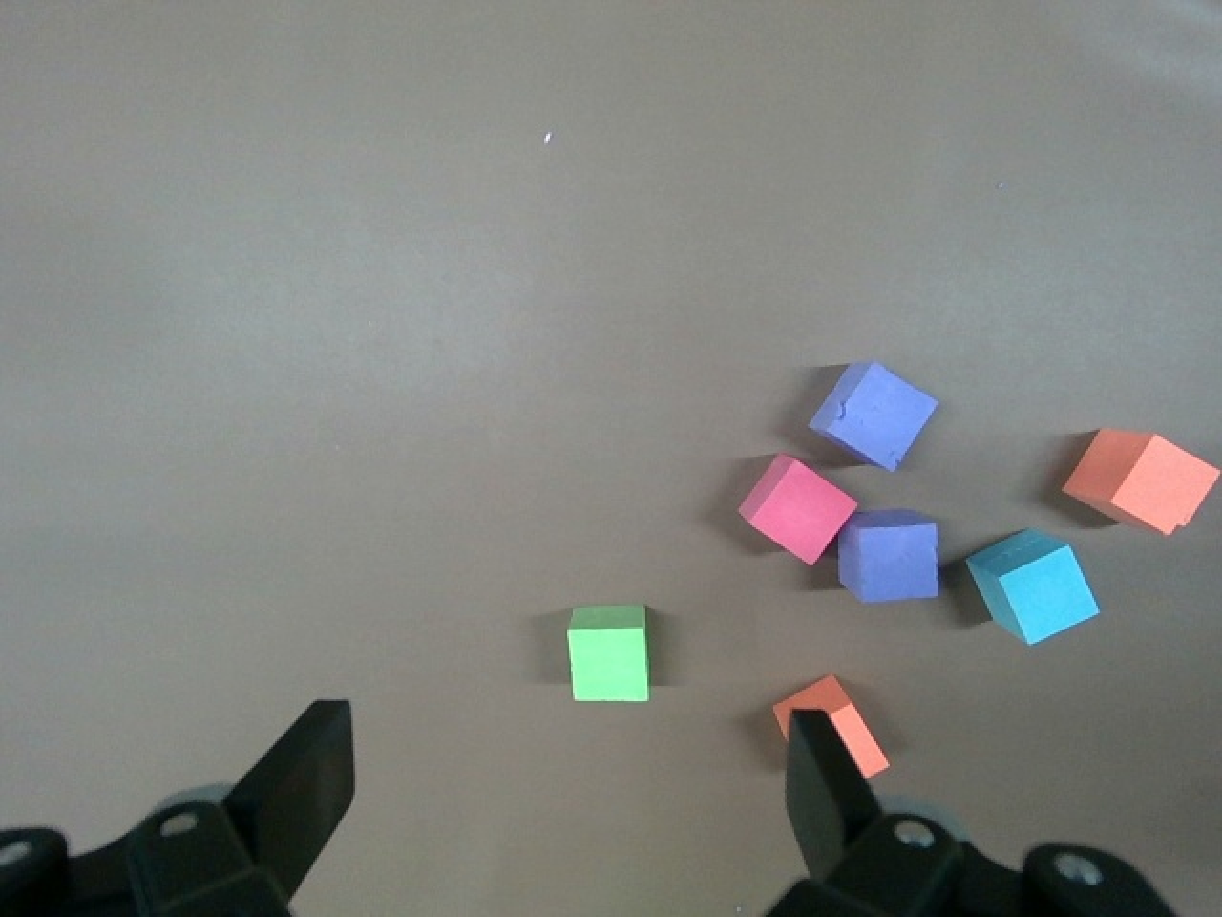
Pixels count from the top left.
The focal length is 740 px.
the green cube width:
63mm
